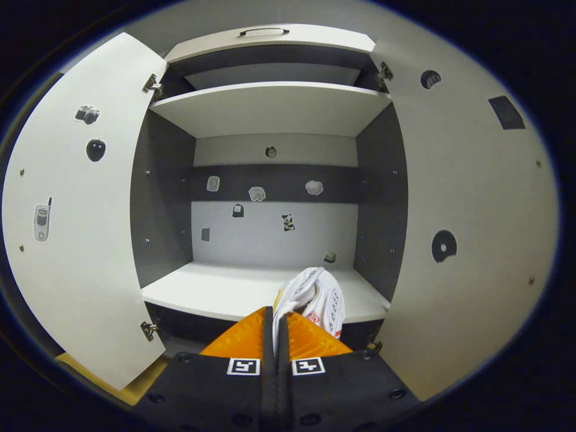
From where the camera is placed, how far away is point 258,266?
1.658ft

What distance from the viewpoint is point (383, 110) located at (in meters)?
0.313

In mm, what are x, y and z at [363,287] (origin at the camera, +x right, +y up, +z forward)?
(171, -177, 376)

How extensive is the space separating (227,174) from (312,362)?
1.681 feet

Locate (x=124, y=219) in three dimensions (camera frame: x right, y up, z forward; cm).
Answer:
(-28.0, -0.4, 23.9)

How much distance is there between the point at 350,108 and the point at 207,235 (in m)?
0.517

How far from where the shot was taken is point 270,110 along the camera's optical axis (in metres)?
0.361

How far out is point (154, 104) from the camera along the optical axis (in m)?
0.254

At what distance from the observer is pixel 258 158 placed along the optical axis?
496mm

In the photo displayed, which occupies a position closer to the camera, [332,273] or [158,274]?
[158,274]

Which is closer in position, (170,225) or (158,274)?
(158,274)

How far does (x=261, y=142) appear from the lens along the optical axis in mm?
494

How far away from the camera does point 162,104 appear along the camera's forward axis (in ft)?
0.858

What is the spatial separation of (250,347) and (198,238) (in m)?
0.489

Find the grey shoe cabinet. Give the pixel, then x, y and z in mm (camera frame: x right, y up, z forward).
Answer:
[272,198], at (-42, 53, 501)

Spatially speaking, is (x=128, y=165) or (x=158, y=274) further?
(x=158, y=274)

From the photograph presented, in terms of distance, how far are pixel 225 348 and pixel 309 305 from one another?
8.2cm

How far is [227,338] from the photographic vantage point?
85mm
